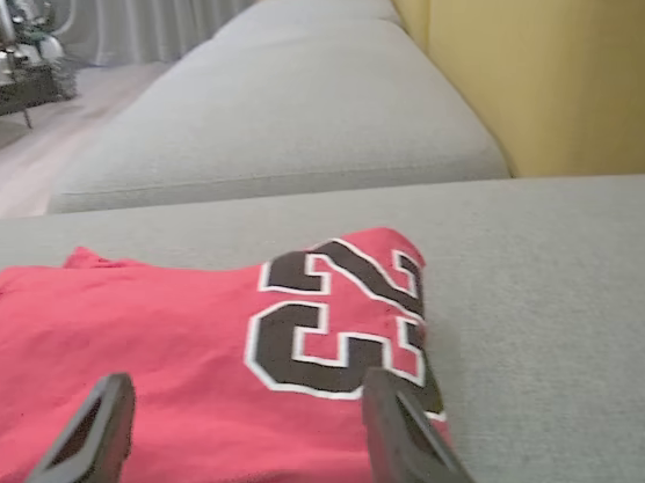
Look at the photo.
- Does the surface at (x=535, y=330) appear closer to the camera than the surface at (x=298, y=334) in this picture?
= No.
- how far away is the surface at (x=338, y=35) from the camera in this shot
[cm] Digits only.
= 129.9
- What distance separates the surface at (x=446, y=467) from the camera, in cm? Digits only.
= 8.3
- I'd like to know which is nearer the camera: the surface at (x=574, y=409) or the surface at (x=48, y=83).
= surface at (x=574, y=409)
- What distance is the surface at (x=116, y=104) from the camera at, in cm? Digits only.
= 284.9
